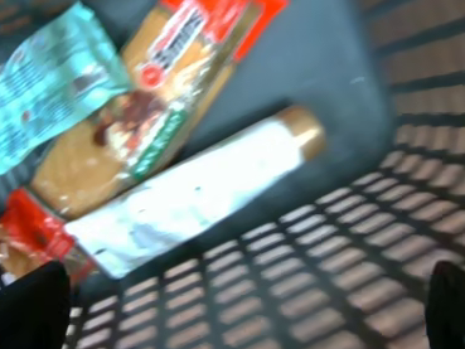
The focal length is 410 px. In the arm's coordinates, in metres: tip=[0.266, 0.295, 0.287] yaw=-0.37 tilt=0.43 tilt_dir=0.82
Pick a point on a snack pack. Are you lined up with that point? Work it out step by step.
Snack pack: at (217, 8)
Where the gripper would land: (193, 163)
Gap right in the image ≈ 0.018 m
Gap up in the image ≈ 0.122 m
Image right, in the arm's axes = (cos(yaw), sin(yaw)) = (cos(-0.37), sin(-0.37)) = (0.932, -0.362)
Image up, in the arm's axes = (-sin(yaw), cos(yaw)) = (0.362, 0.932)
Move = gap right * image right + gap up * image up = 0.018 * (0.932, -0.362) + 0.122 * (0.362, 0.932) = (0.061, 0.107) m
Goal = tip + move = (0.266, 0.295) + (0.061, 0.107) = (0.327, 0.402) m
Distance to move = sqrt(0.061^2 + 0.107^2) = 0.123 m
Lined up (within 0.02 m)? 0.123 >= 0.02, so no
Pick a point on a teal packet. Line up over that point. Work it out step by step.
Teal packet: at (29, 98)
Where the gripper would land: (193, 163)
Gap right in the image ≈ -0.124 m
Gap up in the image ≈ 0.051 m
Image right, in the arm's axes = (cos(yaw), sin(yaw)) = (cos(-0.37), sin(-0.37)) = (0.932, -0.362)
Image up, in the arm's axes = (-sin(yaw), cos(yaw)) = (0.362, 0.932)
Move = gap right * image right + gap up * image up = -0.124 * (0.932, -0.362) + 0.051 * (0.362, 0.932) = (-0.097, 0.092) m
Goal = tip + move = (0.266, 0.295) + (-0.097, 0.092) = (0.169, 0.387) m
Distance to move = sqrt((-0.097)^2 + 0.092^2) = 0.134 m
Already lined up (within 0.02 m)? 0.134 >= 0.02, so no
